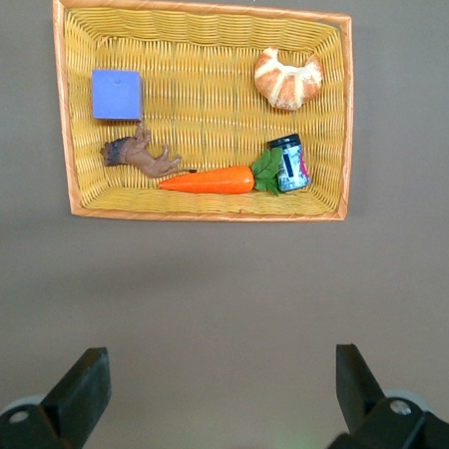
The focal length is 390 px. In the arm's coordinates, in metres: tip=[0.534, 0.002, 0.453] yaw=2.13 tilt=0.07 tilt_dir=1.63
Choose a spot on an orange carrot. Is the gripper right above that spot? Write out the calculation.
Orange carrot: pixel (232, 180)
Spot straight below the gripper: (221, 210)
Error right in the image: about 0.018 m
Error up in the image: about 0.043 m
Image right, in the arm's axes = (cos(yaw), sin(yaw)) = (cos(2.13), sin(2.13)) = (-0.531, 0.848)
Image up, in the arm's axes = (-sin(yaw), cos(yaw)) = (-0.848, -0.531)
Move = error right * image right + error up * image up = 0.018 * (-0.531, 0.848) + 0.043 * (-0.848, -0.531) = (-0.046, -0.008) m
Target = tip + move = (0.534, 0.002) + (-0.046, -0.008) = (0.488, -0.006) m
Distance to move = sqrt((-0.046)^2 + (-0.008)^2) = 0.047 m
Lined up (within 0.02 m)? 0.047 >= 0.02, so no
